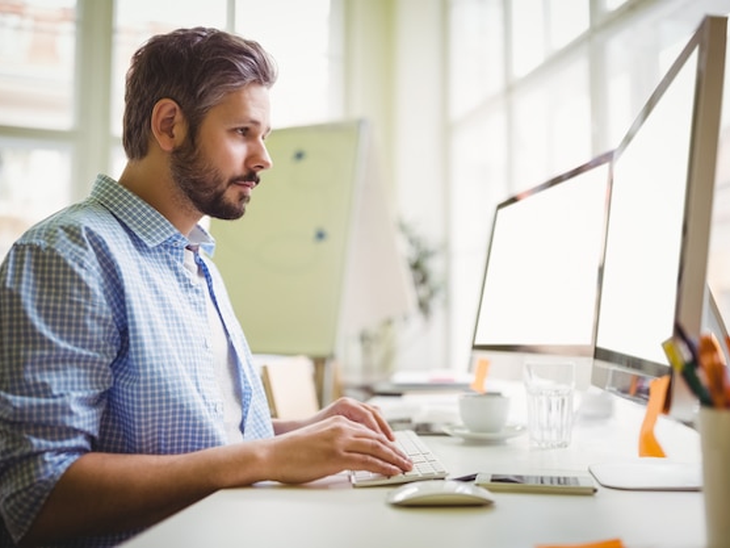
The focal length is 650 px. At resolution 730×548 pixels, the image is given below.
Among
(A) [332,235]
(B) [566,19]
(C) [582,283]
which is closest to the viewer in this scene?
(C) [582,283]

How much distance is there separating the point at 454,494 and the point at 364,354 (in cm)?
351

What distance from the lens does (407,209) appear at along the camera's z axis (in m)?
4.29

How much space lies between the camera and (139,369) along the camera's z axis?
2.73 ft

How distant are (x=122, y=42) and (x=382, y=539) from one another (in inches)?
160

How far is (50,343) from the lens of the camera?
745 millimetres

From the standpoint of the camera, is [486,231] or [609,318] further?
[486,231]

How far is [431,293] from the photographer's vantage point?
12.6ft

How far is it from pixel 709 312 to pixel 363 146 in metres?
1.79

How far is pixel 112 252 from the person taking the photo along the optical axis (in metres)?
0.86

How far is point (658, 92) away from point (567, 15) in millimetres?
2381

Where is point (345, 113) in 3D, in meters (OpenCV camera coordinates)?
(-0.13, -1.06, 4.34)

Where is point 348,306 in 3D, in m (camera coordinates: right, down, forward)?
(-0.06, 0.12, 2.45)

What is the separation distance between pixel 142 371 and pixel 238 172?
405 millimetres

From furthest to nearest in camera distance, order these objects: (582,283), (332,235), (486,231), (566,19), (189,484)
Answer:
(486,231)
(566,19)
(332,235)
(582,283)
(189,484)

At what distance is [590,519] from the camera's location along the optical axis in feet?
1.96

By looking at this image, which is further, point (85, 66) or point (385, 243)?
point (85, 66)

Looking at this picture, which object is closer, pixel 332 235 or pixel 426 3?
pixel 332 235

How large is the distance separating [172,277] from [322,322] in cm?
143

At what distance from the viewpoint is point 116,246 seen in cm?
88

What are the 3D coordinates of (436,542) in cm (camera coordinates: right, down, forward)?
(6, 22, 53)

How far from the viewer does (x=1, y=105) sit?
384 centimetres

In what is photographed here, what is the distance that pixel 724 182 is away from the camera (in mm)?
2122
